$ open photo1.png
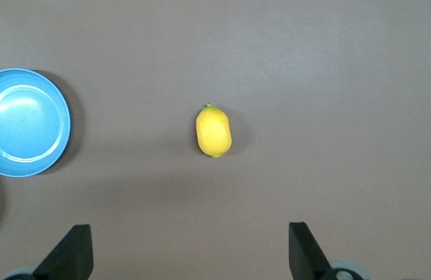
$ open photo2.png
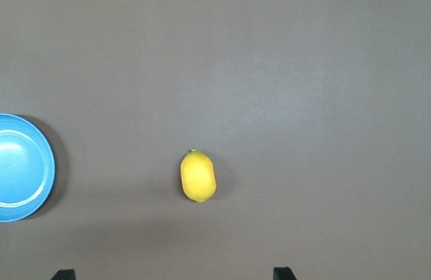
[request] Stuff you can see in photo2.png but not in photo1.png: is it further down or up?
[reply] up
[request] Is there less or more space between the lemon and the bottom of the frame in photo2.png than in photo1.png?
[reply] less
